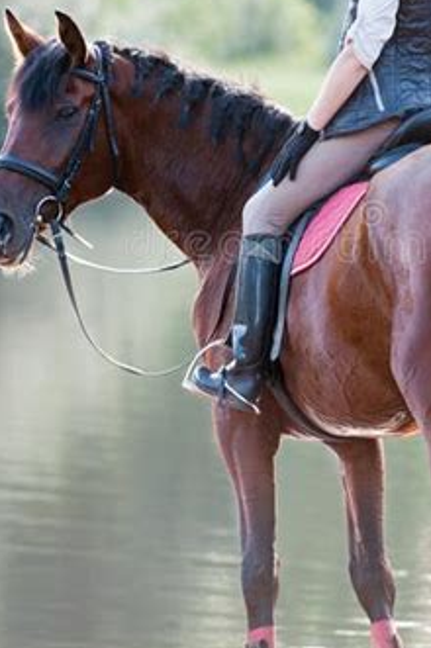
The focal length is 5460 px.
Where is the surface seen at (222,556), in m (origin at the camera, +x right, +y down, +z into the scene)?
(0.03, 1.06, 24.88)

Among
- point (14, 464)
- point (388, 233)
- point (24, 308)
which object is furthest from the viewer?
point (24, 308)

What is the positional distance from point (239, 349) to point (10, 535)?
9770 mm

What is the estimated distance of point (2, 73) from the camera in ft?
251

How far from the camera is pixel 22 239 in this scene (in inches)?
637

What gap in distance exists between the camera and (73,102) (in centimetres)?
1630

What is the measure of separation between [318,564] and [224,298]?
324 inches

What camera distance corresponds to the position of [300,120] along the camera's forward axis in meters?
16.3

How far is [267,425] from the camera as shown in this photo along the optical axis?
16069 millimetres

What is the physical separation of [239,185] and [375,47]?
1.65 m

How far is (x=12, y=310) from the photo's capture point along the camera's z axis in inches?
1907

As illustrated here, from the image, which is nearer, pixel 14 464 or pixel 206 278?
pixel 206 278

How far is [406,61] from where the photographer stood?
15.3 meters

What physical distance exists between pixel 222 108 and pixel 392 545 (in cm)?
957

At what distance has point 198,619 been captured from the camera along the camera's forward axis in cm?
2159

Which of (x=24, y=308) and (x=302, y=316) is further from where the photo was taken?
(x=24, y=308)

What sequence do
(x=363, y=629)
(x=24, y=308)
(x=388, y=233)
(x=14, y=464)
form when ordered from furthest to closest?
(x=24, y=308), (x=14, y=464), (x=363, y=629), (x=388, y=233)

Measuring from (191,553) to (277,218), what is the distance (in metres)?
9.47

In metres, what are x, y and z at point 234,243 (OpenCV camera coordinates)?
(0.06, -0.25, 16.69)

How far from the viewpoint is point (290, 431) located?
16.2 m

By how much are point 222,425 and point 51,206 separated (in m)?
0.88

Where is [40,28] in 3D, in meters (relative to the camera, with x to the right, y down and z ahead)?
(-2.32, -3.91, 72.18)
